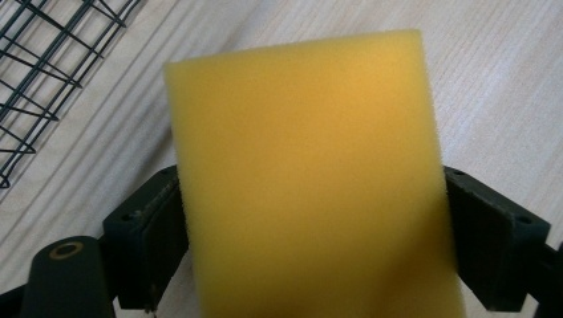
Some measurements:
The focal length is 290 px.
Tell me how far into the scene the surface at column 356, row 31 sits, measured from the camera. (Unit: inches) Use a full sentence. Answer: The camera sees the surface at column 356, row 31 at a depth of 4.2 inches.
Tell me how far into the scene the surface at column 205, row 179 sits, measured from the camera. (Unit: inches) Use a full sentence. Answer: The camera sees the surface at column 205, row 179 at a depth of 2.7 inches.
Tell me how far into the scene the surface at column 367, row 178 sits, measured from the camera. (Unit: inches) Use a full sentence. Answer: The camera sees the surface at column 367, row 178 at a depth of 2.8 inches.
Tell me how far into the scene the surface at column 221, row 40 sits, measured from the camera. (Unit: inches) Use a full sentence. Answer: The camera sees the surface at column 221, row 40 at a depth of 4.1 inches.
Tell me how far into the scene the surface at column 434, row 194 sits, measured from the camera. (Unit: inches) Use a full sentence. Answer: The camera sees the surface at column 434, row 194 at a depth of 2.8 inches.
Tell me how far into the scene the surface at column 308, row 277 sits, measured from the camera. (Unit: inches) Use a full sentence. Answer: The camera sees the surface at column 308, row 277 at a depth of 2.8 inches.
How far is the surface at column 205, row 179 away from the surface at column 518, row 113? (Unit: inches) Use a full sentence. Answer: The surface at column 205, row 179 and the surface at column 518, row 113 sit about 4.7 inches from each other.
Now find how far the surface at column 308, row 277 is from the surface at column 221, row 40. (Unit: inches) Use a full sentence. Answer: A straight line from the surface at column 221, row 40 to the surface at column 308, row 277 would be 3.4 inches long.
